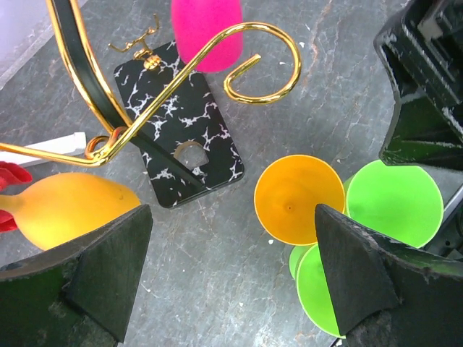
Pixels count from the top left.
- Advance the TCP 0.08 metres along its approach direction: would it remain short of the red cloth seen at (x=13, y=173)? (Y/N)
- Y
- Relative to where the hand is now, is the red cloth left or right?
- left
